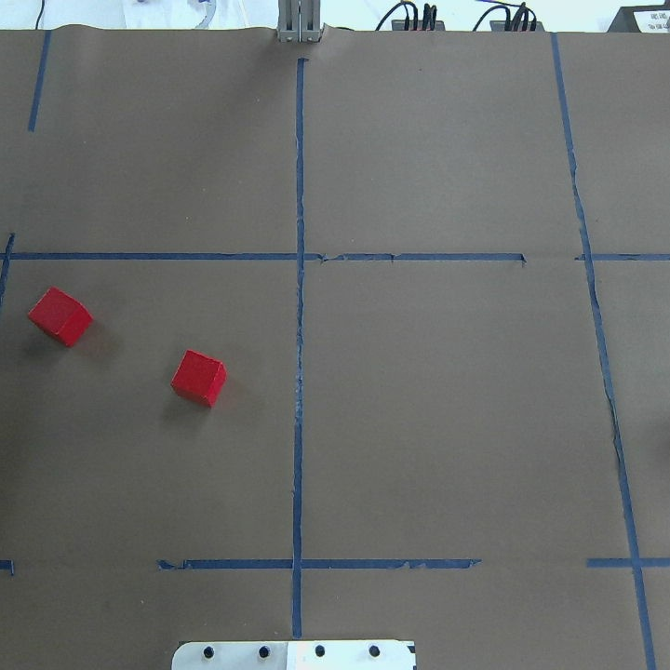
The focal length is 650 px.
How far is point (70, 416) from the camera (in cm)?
81.8
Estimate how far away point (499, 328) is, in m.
0.863
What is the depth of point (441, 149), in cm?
96.8
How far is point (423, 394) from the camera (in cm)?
82.8
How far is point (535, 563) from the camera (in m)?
0.759
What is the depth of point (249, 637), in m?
0.723
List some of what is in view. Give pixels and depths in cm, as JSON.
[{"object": "aluminium frame post", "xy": [299, 21], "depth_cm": 99.4}]
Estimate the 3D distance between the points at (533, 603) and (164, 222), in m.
0.679
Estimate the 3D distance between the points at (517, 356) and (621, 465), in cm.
18.0
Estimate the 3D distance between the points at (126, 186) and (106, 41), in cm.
27.4
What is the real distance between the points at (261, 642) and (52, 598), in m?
0.243
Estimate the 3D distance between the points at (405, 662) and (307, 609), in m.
0.120
